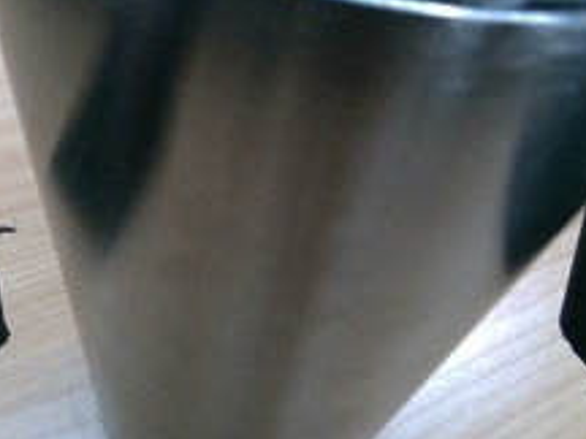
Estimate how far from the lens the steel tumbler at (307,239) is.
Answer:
6.8 cm.
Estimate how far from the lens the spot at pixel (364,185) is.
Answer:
6.2 cm.
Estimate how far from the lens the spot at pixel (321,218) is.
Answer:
6.6 cm.
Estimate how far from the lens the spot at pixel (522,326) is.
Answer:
22.1 cm.
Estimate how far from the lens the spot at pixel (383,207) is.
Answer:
6.4 cm.
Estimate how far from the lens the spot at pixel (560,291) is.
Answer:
23.4 cm.
